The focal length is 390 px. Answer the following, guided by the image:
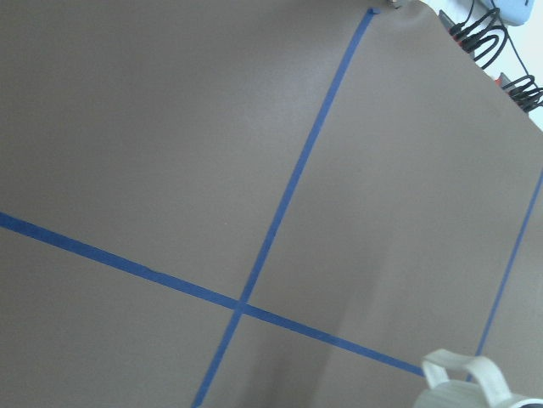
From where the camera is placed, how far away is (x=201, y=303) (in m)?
0.37

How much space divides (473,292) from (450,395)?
0.29 m

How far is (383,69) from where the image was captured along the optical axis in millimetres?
454

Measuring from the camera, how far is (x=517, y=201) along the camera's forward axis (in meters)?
0.59

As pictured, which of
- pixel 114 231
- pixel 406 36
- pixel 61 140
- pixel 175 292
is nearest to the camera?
pixel 61 140

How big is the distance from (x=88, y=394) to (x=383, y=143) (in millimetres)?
389

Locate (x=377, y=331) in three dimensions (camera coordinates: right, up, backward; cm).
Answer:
(12.8, -15.2, -47.7)

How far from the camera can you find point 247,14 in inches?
14.77

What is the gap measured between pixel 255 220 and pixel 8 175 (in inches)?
8.27

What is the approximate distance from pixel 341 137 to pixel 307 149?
46mm

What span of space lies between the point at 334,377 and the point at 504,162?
1.267ft

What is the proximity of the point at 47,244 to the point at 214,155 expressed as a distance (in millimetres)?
157

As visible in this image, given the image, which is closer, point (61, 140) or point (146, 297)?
point (61, 140)

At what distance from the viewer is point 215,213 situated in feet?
1.23

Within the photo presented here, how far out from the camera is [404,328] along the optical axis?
1.631 ft

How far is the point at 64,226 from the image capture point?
0.32 metres

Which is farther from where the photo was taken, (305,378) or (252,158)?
(305,378)

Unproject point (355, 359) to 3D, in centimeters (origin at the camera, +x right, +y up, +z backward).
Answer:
(9.8, -18.0, -46.3)

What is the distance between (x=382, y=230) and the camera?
0.47m

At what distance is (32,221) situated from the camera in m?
0.30

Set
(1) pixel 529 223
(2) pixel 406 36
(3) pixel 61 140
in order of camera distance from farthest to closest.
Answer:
(1) pixel 529 223
(2) pixel 406 36
(3) pixel 61 140

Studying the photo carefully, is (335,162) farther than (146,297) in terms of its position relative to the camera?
Yes

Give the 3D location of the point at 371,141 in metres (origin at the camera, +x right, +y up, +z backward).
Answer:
(0.114, 0.074, -0.453)
